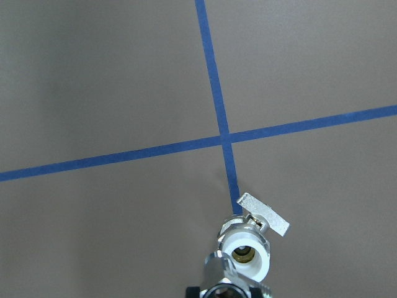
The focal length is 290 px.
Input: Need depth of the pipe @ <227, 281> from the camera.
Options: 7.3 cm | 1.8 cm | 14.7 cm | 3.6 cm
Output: 14.7 cm
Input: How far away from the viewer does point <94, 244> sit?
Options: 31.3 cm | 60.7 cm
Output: 31.3 cm
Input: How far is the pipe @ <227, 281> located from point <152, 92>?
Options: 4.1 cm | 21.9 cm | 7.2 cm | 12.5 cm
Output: 21.9 cm
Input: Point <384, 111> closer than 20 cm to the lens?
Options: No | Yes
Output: No
